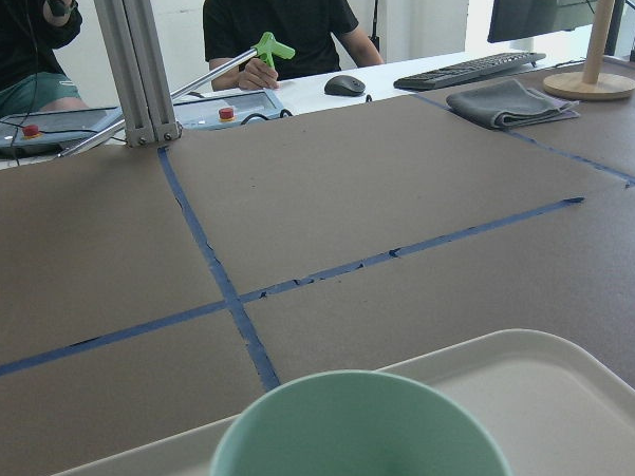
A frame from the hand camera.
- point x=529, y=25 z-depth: 40 inches
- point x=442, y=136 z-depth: 24 inches
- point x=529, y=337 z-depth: 11 inches
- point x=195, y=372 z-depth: 11 inches
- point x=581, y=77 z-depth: 30 inches
